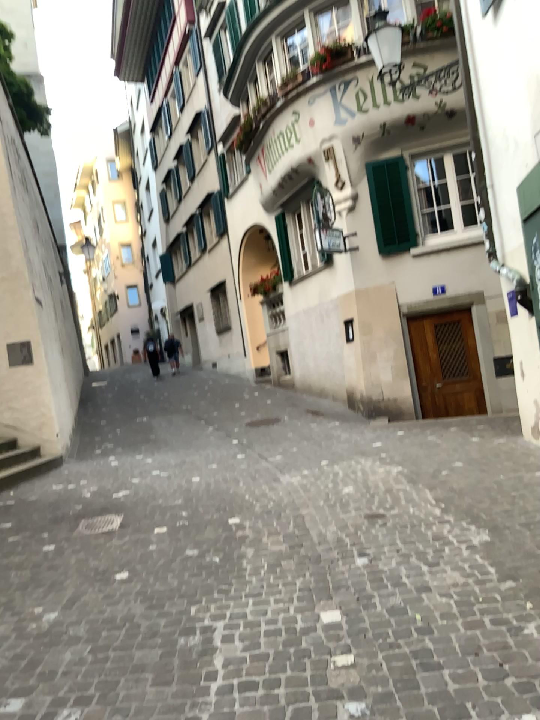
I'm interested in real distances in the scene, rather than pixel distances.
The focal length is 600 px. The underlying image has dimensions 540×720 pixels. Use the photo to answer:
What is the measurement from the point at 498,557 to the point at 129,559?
2316 millimetres

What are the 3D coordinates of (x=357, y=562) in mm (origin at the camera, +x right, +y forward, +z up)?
(520, 3527, -1236)

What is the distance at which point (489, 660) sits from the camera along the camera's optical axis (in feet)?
7.72

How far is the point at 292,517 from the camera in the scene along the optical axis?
469 centimetres

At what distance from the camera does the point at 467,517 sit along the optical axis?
405cm

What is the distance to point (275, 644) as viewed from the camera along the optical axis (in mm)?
2680

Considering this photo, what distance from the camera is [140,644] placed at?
281 cm

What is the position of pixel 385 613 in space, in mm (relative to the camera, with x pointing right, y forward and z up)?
(550, 2828, -1230)

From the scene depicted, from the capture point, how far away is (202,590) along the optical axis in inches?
132

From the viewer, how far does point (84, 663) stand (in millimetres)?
2674

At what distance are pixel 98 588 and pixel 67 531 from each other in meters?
1.42

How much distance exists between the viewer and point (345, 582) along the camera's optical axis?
128 inches

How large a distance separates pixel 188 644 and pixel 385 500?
2392 millimetres

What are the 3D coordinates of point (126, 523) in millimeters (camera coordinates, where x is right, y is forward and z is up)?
(-1164, 4914, -1400)

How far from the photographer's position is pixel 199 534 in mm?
4461
